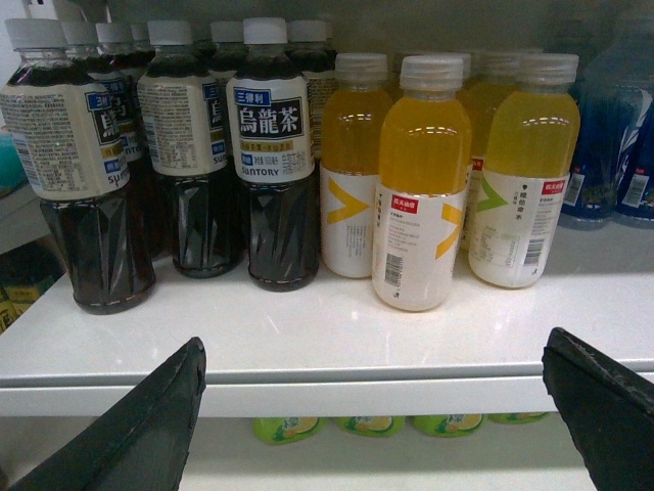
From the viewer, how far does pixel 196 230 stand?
1.160ft

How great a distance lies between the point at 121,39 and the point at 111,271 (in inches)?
7.68

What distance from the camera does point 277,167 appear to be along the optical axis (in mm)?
300

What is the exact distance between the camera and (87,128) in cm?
26.7

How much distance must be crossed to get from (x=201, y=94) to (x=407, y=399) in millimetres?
267

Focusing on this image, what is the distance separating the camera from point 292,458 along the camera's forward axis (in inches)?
19.00

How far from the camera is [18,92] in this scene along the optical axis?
0.25 metres

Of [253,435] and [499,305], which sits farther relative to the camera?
[253,435]

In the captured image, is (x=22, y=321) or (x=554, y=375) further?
(x=22, y=321)

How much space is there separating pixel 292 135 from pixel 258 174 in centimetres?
3.8

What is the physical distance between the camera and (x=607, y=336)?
302 mm

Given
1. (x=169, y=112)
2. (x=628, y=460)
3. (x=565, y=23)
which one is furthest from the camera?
(x=565, y=23)

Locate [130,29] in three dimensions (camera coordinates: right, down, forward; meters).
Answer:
(-0.177, -0.196, 0.349)

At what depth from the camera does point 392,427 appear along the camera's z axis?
50.3 cm

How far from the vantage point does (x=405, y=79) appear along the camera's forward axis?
0.26 m

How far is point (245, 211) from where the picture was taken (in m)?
0.33

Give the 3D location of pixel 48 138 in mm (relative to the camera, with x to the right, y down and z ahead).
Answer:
(-181, -74, 256)

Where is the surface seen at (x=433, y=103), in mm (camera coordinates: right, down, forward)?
(64, -99, 265)

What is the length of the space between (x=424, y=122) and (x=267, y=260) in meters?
0.17

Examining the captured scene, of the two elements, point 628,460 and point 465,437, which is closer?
point 628,460

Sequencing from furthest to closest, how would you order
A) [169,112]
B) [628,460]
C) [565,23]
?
[565,23], [169,112], [628,460]

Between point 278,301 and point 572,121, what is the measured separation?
0.855 feet
